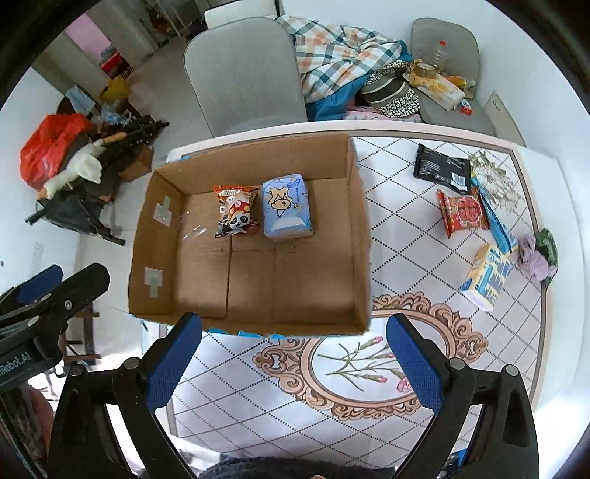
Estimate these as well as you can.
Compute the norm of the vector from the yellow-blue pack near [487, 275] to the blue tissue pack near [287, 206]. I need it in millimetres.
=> Around 334 millimetres.
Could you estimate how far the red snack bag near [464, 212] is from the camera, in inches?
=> About 12 inches.
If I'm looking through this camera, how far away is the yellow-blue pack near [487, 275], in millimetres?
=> The depth is 251 millimetres.
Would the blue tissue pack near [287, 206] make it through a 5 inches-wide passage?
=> Yes.
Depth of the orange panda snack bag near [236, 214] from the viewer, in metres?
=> It's 0.34 metres away.
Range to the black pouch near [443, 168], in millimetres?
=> Close to 327 millimetres.
